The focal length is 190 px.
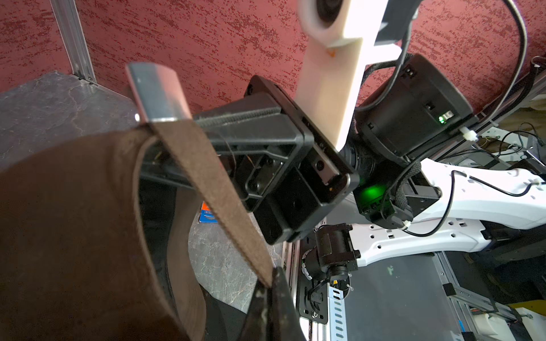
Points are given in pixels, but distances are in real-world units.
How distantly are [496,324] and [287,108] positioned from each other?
0.895m

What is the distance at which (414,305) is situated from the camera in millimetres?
511

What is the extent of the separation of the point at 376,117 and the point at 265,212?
0.114 meters

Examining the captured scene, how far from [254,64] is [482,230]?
0.536 metres

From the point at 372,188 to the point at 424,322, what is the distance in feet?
1.781

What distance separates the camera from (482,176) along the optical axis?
9.33 inches

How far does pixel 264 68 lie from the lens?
48.9 centimetres

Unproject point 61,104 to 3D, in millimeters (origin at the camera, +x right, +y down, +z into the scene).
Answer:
(-508, -148, 464)

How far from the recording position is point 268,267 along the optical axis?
80mm

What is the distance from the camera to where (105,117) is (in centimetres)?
49.0

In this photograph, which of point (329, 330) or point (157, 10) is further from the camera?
point (157, 10)

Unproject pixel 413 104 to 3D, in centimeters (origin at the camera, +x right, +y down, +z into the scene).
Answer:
(10.4, -4.4, 13.9)

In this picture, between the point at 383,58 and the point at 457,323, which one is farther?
the point at 457,323

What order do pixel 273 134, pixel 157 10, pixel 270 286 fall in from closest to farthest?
pixel 270 286 < pixel 273 134 < pixel 157 10

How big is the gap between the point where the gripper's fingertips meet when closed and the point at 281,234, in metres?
0.030

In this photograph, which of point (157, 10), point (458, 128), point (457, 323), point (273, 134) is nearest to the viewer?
point (273, 134)

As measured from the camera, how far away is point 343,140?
115 mm

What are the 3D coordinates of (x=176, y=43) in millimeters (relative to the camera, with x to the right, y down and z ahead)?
(-240, -299, 487)

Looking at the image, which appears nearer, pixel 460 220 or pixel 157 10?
pixel 460 220

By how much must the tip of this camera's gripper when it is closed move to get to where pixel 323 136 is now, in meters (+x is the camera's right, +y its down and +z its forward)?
(0.032, -0.069, 0.022)

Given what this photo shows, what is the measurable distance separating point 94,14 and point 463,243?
898 millimetres

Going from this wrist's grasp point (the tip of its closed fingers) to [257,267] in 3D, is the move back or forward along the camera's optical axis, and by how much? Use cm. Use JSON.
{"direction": "back", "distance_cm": 2.0}

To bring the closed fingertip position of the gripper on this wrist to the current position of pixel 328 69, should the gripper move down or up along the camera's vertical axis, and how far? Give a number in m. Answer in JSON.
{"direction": "up", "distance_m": 0.102}

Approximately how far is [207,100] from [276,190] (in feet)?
1.735

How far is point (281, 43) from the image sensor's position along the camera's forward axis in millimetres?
447

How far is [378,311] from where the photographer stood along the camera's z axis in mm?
460

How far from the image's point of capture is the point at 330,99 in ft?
0.360
